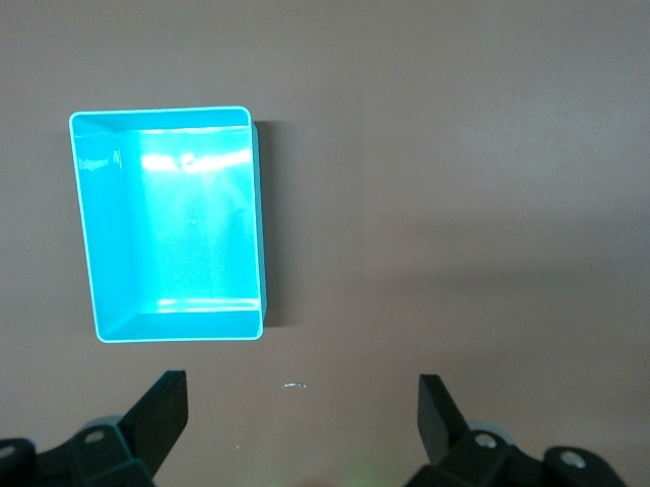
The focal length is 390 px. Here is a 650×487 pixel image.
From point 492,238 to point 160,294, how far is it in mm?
554

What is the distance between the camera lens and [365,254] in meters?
0.643

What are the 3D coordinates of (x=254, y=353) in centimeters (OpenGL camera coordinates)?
(-12.6, -18.1, -67.1)

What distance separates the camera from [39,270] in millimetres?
647

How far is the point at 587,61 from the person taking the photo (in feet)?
1.945

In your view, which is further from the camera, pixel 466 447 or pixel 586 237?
pixel 586 237

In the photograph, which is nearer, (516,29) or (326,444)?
(516,29)

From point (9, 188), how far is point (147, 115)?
29.8cm

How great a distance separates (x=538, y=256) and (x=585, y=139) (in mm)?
195

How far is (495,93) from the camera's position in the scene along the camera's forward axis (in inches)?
23.66

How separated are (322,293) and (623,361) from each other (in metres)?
0.533

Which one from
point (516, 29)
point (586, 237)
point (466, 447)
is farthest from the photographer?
point (586, 237)

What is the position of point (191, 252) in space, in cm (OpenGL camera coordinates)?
(-22.4, -0.7, -64.3)

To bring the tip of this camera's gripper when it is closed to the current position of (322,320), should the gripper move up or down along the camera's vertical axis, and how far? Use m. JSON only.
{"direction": "down", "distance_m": 0.059}

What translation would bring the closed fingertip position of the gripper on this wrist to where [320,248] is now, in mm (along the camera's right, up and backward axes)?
(-2, 62, -477)

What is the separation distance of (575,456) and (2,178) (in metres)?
0.799

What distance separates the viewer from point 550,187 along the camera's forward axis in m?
0.625

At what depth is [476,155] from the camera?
2.023ft

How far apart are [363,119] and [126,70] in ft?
1.212

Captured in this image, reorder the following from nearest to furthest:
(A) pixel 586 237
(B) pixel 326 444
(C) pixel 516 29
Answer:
(C) pixel 516 29
(A) pixel 586 237
(B) pixel 326 444

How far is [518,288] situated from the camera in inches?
25.66

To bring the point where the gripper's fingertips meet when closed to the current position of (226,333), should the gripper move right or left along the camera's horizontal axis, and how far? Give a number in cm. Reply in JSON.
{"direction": "left", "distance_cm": 13.8}

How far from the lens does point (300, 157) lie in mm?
618

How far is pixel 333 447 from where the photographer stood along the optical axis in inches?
27.58

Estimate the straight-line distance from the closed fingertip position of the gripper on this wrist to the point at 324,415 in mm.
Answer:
575

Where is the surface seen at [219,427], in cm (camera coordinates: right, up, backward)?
(-19.2, -31.9, -69.4)

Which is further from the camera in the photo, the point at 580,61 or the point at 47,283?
the point at 47,283
